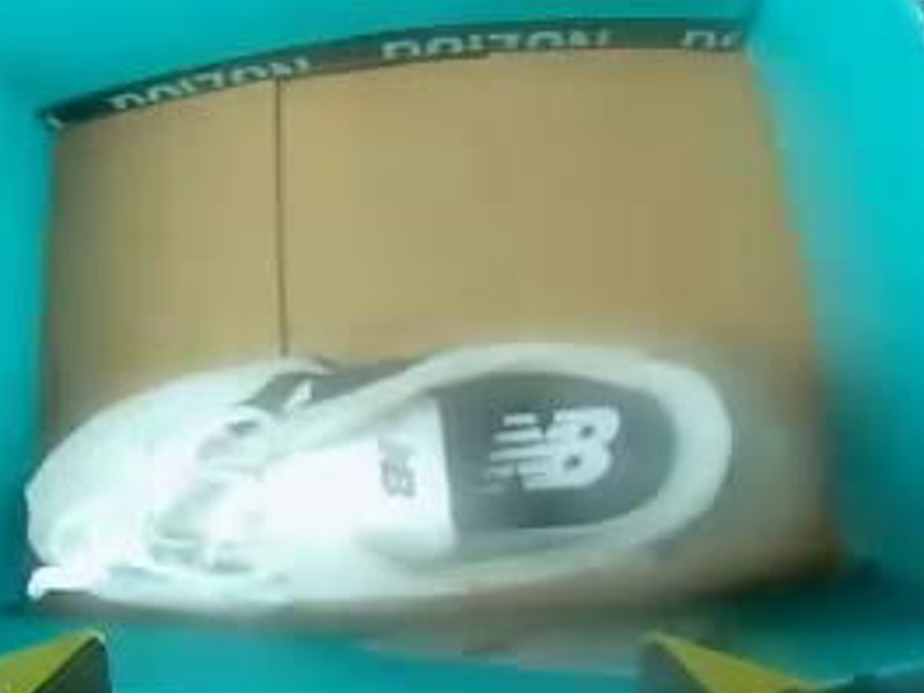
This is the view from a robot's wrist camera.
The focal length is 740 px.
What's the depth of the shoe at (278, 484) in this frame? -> ~24.4 centimetres
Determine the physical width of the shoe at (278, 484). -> ~7.8 centimetres
